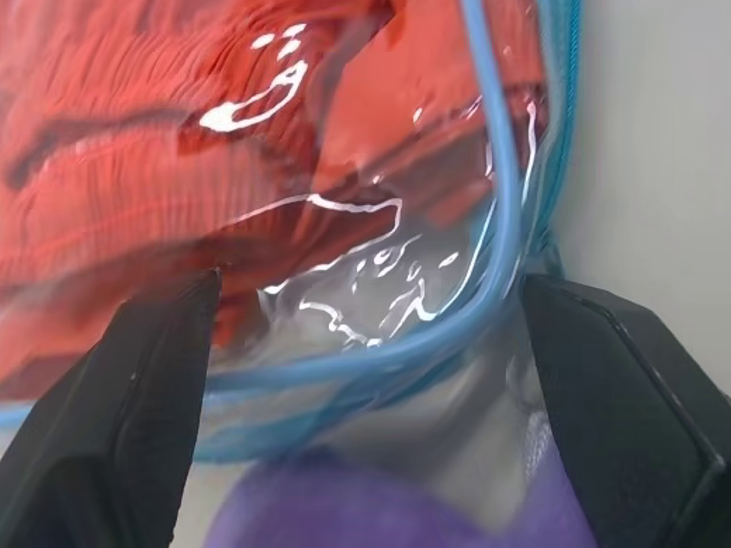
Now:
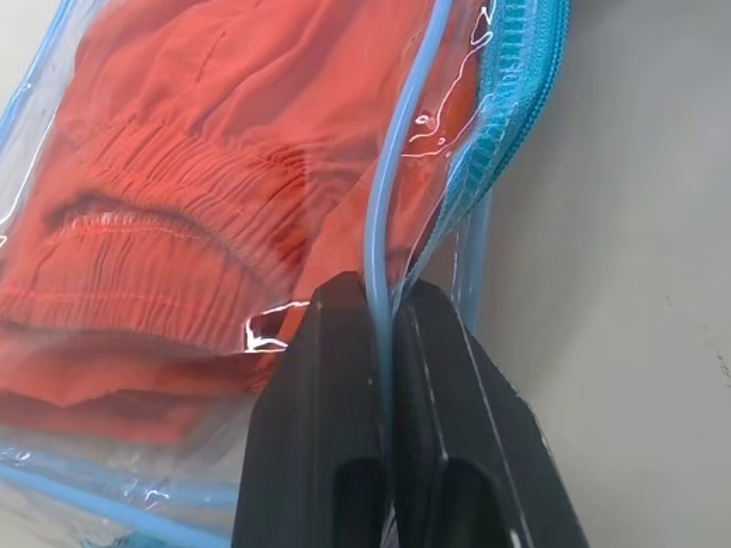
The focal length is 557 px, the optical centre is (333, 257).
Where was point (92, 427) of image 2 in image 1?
hidden
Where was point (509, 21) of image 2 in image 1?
out of view
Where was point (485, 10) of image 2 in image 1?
out of view
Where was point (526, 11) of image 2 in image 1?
out of view
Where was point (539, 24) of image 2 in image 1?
out of view
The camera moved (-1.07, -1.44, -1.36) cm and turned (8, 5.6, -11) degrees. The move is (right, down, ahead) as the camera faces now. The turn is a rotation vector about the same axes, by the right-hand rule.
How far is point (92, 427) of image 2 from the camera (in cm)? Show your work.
In image 1: hidden, so can't triangulate
Depth: about 13.8 cm
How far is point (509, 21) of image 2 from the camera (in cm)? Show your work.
In image 1: out of view, so can't triangulate
Depth: about 9.6 cm
